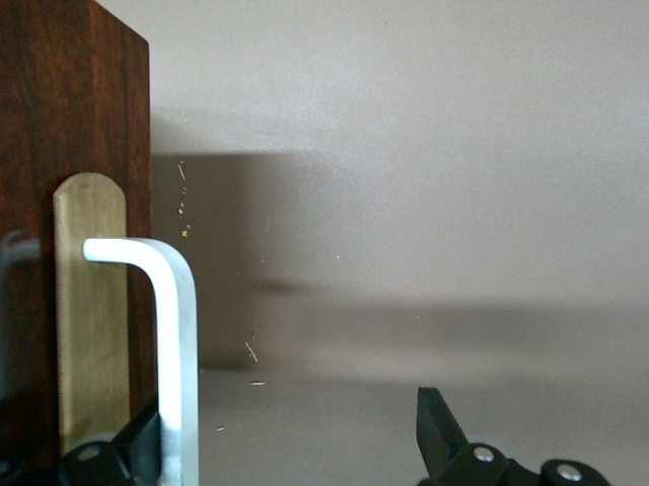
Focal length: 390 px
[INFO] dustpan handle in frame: False.
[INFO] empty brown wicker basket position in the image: No empty brown wicker basket visible.
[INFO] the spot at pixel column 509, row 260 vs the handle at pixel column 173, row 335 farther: The spot at pixel column 509, row 260.
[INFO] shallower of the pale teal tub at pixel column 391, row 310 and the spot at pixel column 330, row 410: No pale teal tub in view.
